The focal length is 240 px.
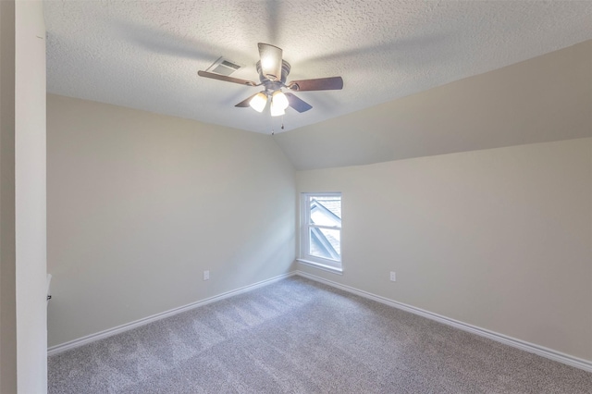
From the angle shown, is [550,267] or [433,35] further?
[550,267]

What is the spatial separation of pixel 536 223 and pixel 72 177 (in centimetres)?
427

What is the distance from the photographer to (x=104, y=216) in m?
2.44

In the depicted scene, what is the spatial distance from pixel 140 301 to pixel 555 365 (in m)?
3.92

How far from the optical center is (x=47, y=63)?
1.69m

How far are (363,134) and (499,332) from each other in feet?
8.04

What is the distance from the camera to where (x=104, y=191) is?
243cm

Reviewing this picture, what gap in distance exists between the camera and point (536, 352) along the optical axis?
7.09ft

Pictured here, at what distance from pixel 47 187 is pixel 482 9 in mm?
3367

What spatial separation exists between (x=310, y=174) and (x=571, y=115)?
295 centimetres

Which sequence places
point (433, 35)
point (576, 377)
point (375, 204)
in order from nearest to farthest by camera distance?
point (433, 35) → point (576, 377) → point (375, 204)

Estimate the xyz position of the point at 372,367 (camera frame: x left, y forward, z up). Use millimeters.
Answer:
(-634, 2021, -1418)

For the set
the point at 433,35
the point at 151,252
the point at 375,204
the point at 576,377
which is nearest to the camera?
the point at 433,35

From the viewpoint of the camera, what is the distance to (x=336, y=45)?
5.01 feet

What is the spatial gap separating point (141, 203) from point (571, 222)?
4047mm

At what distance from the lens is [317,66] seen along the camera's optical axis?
1.77 m

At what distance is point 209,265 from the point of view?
10.5 ft

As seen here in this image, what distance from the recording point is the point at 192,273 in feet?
10.00

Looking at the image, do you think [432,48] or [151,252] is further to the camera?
[151,252]

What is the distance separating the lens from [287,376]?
1931mm

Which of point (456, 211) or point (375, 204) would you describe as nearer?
point (456, 211)

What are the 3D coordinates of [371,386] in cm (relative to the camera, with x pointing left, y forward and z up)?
(-57, 183, -142)

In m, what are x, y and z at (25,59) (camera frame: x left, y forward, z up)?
(0.89, 0.80, 0.45)
